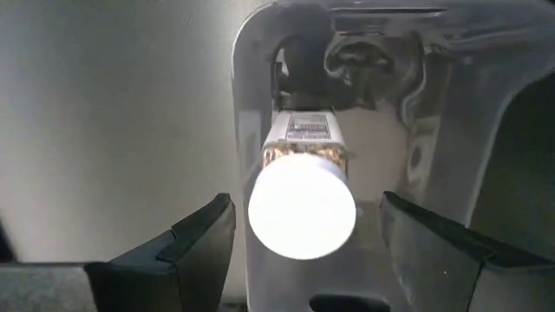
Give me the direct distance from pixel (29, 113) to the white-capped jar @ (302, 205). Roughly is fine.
Around 27 cm, point to point.

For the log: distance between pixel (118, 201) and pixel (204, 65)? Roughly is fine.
That's roughly 16 cm.

